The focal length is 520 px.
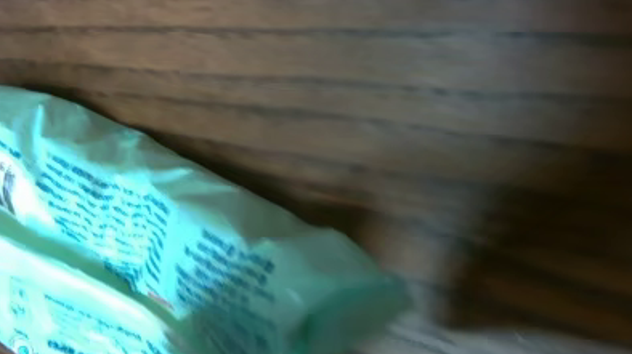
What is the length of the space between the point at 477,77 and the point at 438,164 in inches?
0.65

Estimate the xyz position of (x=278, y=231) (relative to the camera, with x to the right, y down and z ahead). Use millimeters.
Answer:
(-7, 11, 100)

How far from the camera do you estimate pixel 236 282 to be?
0.10 metres

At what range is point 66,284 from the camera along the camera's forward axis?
111 mm

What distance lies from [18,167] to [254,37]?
0.198 ft

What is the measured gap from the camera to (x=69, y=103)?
0.389 feet

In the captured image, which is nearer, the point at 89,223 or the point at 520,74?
the point at 520,74

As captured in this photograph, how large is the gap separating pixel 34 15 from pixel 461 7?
0.322ft

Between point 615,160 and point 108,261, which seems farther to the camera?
point 108,261

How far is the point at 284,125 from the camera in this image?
10.7 centimetres

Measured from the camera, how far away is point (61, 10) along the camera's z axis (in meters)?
0.12

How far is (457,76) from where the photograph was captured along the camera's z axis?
0.301 ft

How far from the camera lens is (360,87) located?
0.323 feet

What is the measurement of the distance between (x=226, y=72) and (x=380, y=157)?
3.6 cm

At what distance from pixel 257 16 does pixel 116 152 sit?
41 millimetres

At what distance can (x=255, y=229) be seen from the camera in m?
0.10

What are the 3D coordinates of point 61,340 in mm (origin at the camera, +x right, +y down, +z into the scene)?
(-61, 39, 118)

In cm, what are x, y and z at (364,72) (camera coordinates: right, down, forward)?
(0.9, -1.9, 9.7)

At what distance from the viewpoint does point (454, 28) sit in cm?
9.0

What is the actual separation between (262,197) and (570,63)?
0.205 ft

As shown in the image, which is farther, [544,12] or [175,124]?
[175,124]
